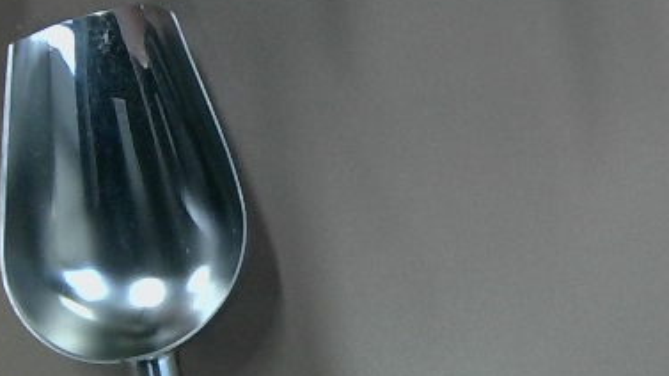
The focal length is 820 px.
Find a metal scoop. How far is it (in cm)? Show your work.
Position in the image: (119, 187)
Edges: (13, 308), (222, 308)
Apparent size = 222 - 13 = 209 px
True size ≈ 8.0 cm
Depth = focal length · true size / apparent size = 820 · 8.0 / 209 = 31.4 cm
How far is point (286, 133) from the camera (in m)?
0.356
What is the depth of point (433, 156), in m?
0.356
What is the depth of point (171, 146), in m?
0.331
